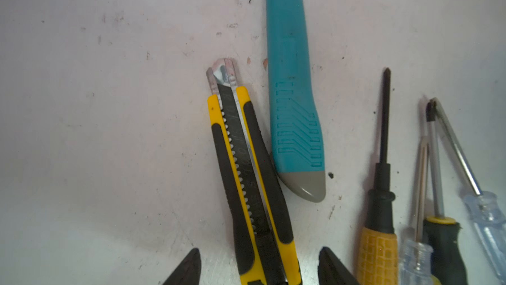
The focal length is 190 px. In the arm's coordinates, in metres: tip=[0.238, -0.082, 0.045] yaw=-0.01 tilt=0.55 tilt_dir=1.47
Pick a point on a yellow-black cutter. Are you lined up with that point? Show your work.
Yellow-black cutter: at (266, 256)
Spot straight below the gripper: (253, 244)
Error right in the picture ≈ 0.008 m
Error up in the picture ≈ -0.007 m
Picture right, in the arm's axes = (cos(yaw), sin(yaw)) = (cos(-0.01), sin(-0.01)) = (1.000, -0.010)
Picture up, in the arm's axes = (-sin(yaw), cos(yaw)) = (0.010, 1.000)
Move = error right · picture right + error up · picture up = 0.008 · (1.000, -0.010) + (-0.007) · (0.010, 1.000) = (0.008, -0.007) m
Goal = tip + move = (0.238, -0.082) + (0.008, -0.007) = (0.246, -0.089) m
Length of the move = √(0.008² + (-0.007)²) = 0.011 m
Lined up (within 0.02 m)? 0.011 < 0.02, so yes
